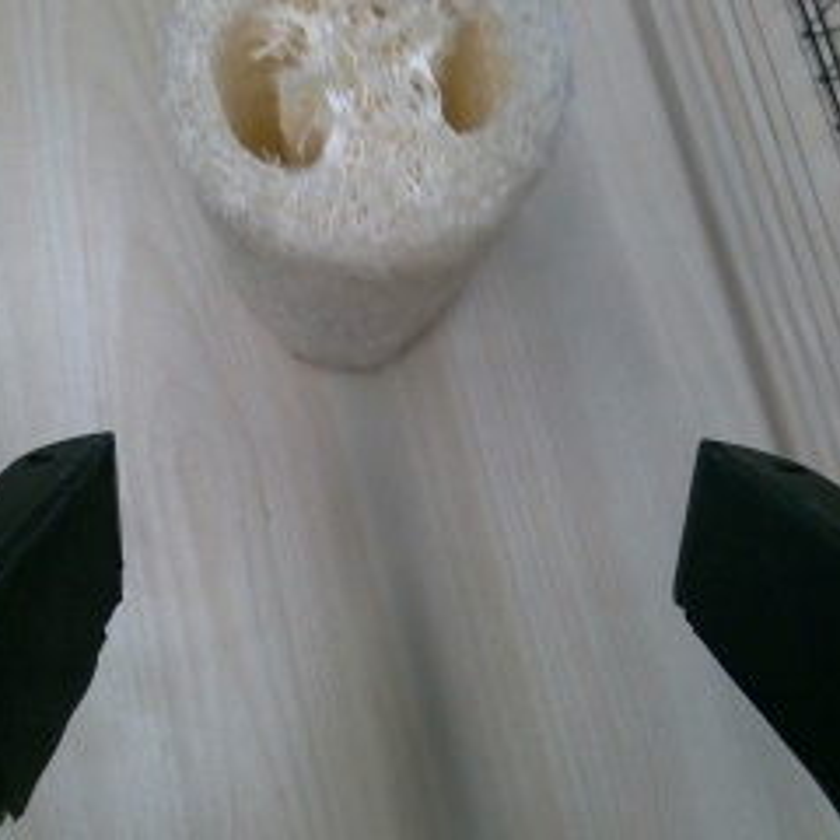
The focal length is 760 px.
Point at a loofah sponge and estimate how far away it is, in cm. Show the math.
Pixel: (365, 110)
Edges: (194, 183), (530, 183)
Size in the image = 530 - 194 = 336 px
Physical size ≈ 5.2 cm
Depth = focal length * physical size / size in the image = 760 * 5.2 / 336 = 11.8 cm
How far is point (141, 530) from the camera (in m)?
0.184
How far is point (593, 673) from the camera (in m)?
0.174
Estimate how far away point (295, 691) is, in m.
0.177
